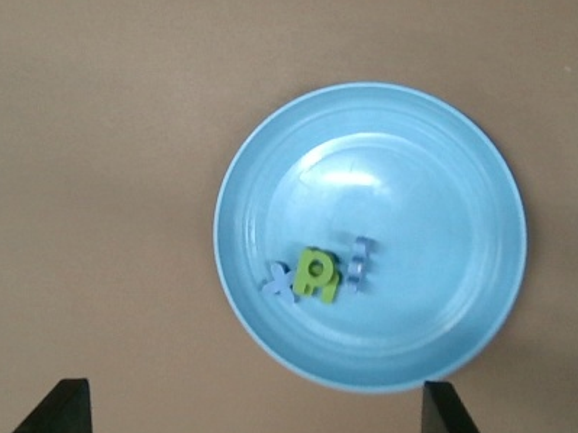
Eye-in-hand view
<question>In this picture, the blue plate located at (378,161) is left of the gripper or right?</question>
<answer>Right, that's it.</answer>
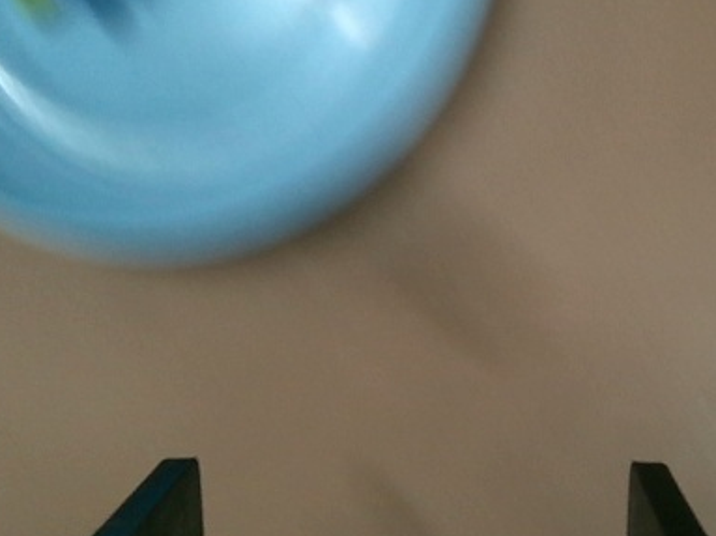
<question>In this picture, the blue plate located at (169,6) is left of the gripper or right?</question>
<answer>Left, that's it.</answer>
